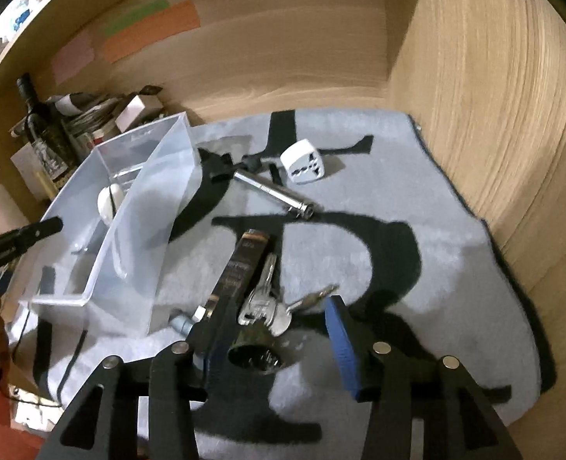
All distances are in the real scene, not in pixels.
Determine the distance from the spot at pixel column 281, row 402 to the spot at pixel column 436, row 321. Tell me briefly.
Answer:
~11.4 cm
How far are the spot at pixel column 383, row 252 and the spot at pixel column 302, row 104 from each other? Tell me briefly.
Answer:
They're about 34.1 cm apart.
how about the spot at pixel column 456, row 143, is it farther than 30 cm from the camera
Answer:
no
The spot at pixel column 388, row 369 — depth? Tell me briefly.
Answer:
I'd say 6.2 cm.
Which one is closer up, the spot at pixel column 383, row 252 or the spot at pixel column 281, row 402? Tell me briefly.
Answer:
Should be the spot at pixel column 281, row 402.
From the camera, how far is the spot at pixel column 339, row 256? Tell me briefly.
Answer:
Somewhere near 18.2 cm.
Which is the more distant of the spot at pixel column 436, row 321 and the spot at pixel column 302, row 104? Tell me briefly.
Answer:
The spot at pixel column 302, row 104 is further away.
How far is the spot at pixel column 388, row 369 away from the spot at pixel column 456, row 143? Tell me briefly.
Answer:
About 24.6 cm, straight-line.
